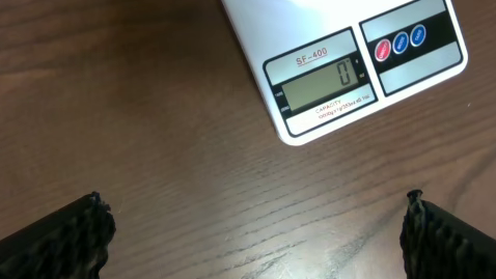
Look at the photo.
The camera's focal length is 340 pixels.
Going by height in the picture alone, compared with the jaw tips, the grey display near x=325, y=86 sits higher.
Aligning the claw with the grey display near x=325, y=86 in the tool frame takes 0.045 m right and 0.020 m down.
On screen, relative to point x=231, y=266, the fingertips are higher.
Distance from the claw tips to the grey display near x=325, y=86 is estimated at 0.147 m.
